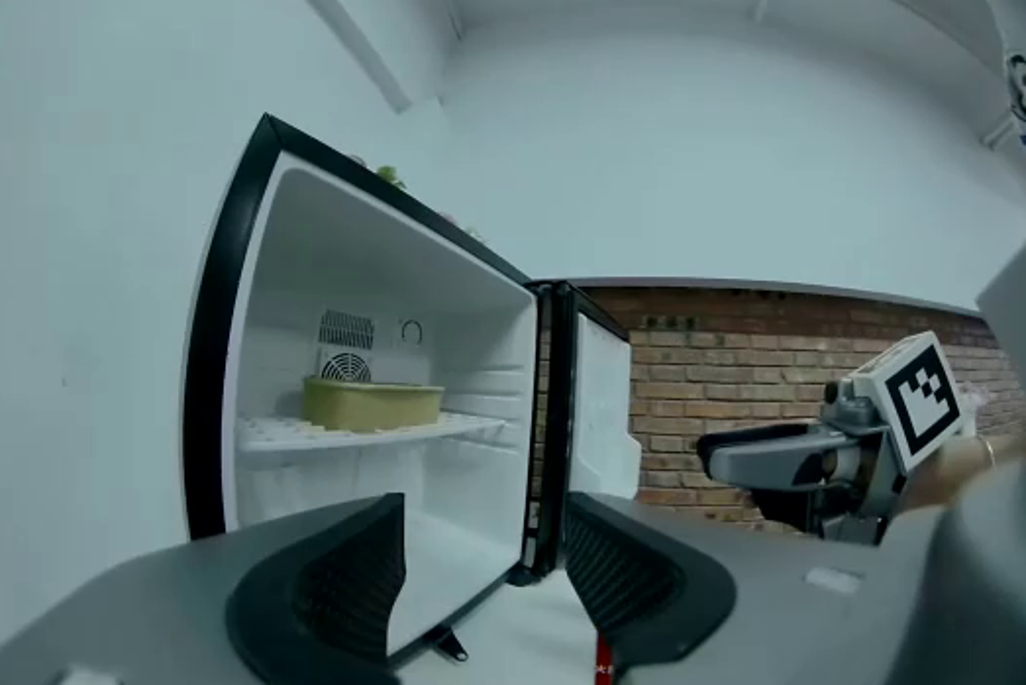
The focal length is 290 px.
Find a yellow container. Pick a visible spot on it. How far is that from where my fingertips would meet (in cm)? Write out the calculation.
Where the fingertips would meet: pixel (508, 492), depth ≈ 11.0 cm
Yellow container: pixel (330, 403), depth ≈ 27.0 cm
Ahead = object depth - fingertip depth = 27.0 - 11.0 = 16.0 cm
Right of the fingertips ≈ -16.4 cm
Down from the fingertips ≈ -0.8 cm
Distance = sqrt(ahead^2 + right^2 + down^2) = sqrt(16.0^2 + (-16.4)^2 + (-0.8)^2) = 22.9 cm
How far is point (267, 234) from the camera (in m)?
0.225
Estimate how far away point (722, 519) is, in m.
0.772
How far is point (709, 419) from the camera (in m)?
0.833
